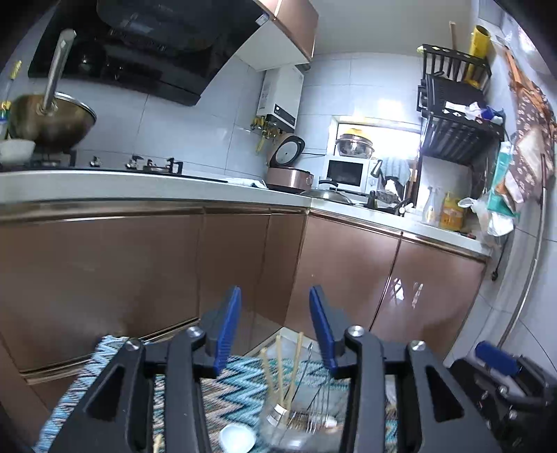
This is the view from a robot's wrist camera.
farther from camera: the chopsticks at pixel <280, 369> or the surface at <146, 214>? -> The surface at <146, 214>
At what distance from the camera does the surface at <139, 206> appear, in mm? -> 351 millimetres
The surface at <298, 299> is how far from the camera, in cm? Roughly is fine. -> 107 centimetres
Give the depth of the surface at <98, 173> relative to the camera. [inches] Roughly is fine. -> 10 inches
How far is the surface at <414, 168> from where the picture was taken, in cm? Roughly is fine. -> 114 centimetres
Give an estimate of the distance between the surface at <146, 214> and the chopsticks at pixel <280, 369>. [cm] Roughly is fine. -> 37 centimetres
